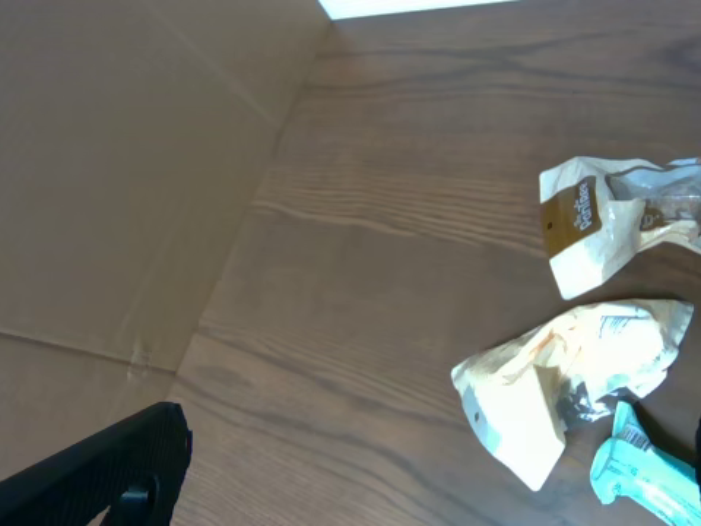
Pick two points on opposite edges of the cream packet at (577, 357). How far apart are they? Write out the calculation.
Actual size ≈ 18.3 cm
Edges: (480, 442), (645, 299)
Apparent size = √((645 - 480)² + (442 - 299)²) = 218 px
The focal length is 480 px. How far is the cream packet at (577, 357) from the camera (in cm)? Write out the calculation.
Depth = focal length · actual size / apparent size = 480 · 18.3 / 218 = 40.3 cm
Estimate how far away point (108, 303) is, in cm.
55.5
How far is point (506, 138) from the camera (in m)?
0.55
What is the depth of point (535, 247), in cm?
49.0
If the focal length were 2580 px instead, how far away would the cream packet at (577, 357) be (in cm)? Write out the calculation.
Depth = focal length · actual size / apparent size = 2580 · 18.3 / 218 = 216.6 cm
